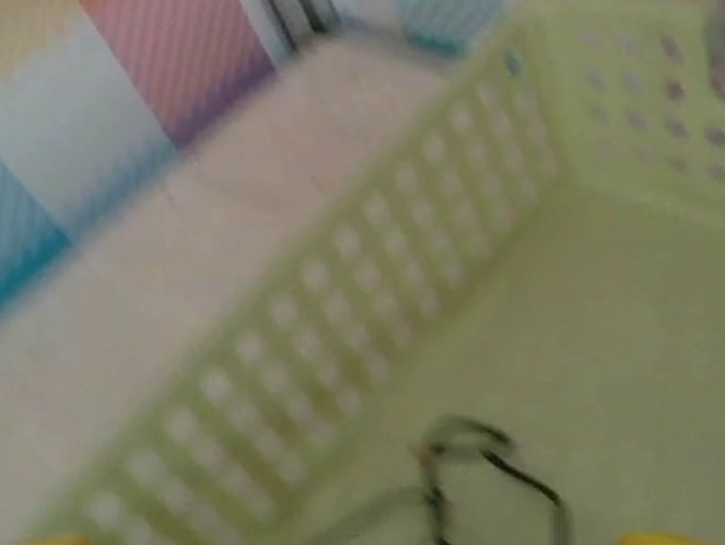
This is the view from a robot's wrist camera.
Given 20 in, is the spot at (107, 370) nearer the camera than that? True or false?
true
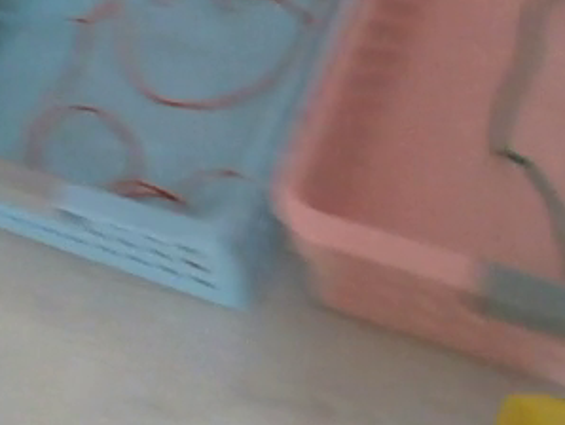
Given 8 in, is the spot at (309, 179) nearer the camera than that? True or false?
false
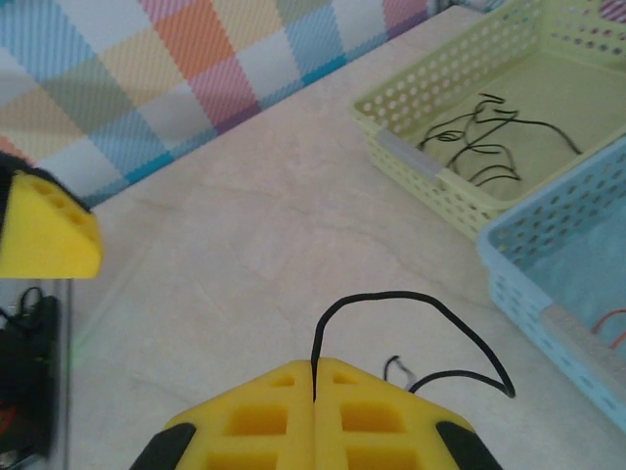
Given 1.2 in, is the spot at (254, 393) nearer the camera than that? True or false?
false
